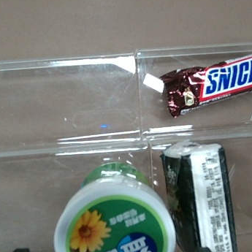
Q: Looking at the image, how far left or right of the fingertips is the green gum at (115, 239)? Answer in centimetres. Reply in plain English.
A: 0.2 centimetres to the right, more or less.
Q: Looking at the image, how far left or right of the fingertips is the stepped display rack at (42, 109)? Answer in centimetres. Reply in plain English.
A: 8.1 centimetres to the left, more or less.
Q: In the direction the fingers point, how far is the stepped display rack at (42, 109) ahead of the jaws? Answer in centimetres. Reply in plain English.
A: Around 13.7 centimetres forward.
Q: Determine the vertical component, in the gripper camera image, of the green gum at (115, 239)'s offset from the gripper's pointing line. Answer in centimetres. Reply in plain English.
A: Target offset 1.9 centimetres up.
